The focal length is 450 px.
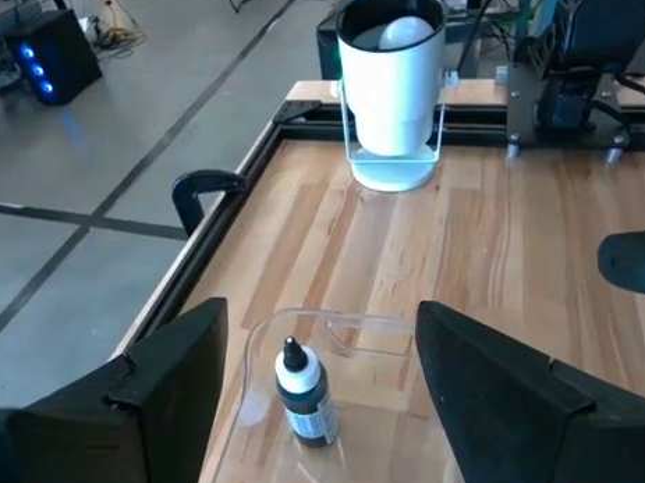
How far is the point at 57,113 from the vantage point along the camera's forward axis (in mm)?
3061

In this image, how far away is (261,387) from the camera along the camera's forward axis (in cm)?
38.9

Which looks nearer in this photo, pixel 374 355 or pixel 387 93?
pixel 374 355

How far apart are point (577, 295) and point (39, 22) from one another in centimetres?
374.0

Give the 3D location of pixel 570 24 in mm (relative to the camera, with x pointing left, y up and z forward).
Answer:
(-249, 219, 471)

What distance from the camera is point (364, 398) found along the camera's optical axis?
1.221 feet

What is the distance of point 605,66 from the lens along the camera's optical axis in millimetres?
501

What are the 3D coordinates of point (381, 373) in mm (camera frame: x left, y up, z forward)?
(-49, -113, 386)

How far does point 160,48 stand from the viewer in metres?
3.707

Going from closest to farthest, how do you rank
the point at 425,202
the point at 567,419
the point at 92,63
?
the point at 567,419 → the point at 425,202 → the point at 92,63

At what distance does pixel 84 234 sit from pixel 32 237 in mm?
285

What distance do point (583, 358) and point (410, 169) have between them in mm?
288

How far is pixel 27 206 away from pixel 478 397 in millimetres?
2694

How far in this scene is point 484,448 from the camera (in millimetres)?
81

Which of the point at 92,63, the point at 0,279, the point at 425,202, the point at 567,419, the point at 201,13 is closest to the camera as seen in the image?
the point at 567,419

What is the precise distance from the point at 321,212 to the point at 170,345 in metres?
0.480

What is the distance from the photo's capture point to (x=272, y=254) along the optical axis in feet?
1.671

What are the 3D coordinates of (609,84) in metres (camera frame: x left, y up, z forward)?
(-0.371, 0.204, 0.610)

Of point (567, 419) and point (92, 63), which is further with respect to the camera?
point (92, 63)

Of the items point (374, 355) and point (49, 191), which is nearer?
point (374, 355)

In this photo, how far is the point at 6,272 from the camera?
6.187 feet

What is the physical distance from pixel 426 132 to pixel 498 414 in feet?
1.649

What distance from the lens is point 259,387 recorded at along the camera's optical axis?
0.390m
